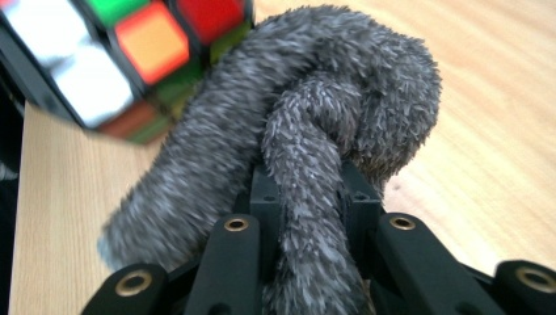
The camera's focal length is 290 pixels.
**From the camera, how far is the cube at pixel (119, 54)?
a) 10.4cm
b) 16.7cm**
a)

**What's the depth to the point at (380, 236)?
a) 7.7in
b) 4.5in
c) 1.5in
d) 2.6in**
d)

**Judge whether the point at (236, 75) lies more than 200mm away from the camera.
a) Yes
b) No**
b)

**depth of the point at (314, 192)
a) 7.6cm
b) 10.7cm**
a)

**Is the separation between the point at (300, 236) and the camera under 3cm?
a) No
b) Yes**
a)

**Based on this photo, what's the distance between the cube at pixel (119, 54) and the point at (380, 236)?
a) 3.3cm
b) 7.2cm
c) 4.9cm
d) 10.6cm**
d)

